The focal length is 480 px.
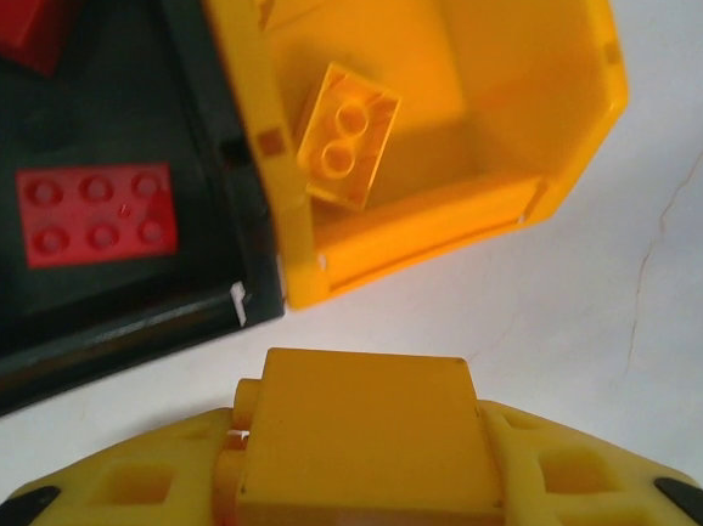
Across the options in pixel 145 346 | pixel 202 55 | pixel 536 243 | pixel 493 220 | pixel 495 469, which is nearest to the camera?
pixel 495 469

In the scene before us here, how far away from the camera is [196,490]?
0.206 ft

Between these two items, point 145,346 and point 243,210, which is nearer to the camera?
point 243,210

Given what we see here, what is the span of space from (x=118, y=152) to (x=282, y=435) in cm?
15.1

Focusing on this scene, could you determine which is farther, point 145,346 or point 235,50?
point 145,346

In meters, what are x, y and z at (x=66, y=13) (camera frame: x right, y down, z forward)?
(-0.098, -0.086, 0.160)

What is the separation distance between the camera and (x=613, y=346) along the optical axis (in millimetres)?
262

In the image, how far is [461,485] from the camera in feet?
0.21

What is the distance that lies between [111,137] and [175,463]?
5.75 inches

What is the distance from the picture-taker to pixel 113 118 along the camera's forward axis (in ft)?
0.58

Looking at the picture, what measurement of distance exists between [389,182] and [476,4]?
79 mm

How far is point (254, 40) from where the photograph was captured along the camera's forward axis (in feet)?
0.38

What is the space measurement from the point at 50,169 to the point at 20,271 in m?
0.04

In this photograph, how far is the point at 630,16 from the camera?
244 mm

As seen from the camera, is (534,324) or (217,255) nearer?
(217,255)

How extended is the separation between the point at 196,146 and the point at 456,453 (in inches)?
5.98

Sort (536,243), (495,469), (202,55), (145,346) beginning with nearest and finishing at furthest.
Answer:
(495,469), (202,55), (145,346), (536,243)

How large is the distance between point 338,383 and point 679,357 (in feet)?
0.92

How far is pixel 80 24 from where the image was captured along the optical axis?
171mm

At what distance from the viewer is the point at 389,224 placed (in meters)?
0.17

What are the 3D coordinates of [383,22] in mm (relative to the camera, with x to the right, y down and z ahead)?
(14, -104, 203)

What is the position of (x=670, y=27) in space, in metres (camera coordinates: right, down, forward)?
(0.170, -0.126, 0.252)

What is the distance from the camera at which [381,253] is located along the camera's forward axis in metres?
0.17
